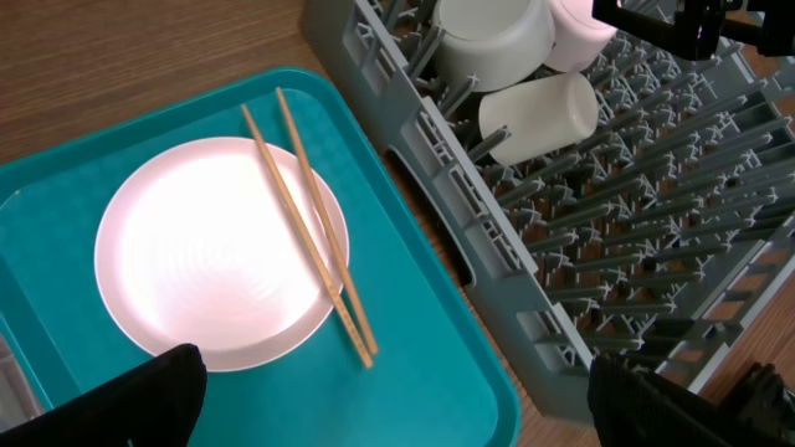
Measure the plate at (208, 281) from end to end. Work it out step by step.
True size ≈ 17.8 cm
Edges: (149, 160), (248, 366)
Size in the image = √((248 − 149)² + (366 − 160)²) = 229 px
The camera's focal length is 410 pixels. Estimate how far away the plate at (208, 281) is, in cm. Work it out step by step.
Depth = focal length × true size ÷ size in the image = 410 × 17.8 ÷ 229 = 31.9 cm
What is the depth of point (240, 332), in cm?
32.2
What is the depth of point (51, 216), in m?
0.30
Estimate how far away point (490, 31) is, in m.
0.34
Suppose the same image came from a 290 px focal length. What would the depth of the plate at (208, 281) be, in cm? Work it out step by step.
Depth = focal length × true size ÷ size in the image = 290 × 17.8 ÷ 229 = 22.5 cm
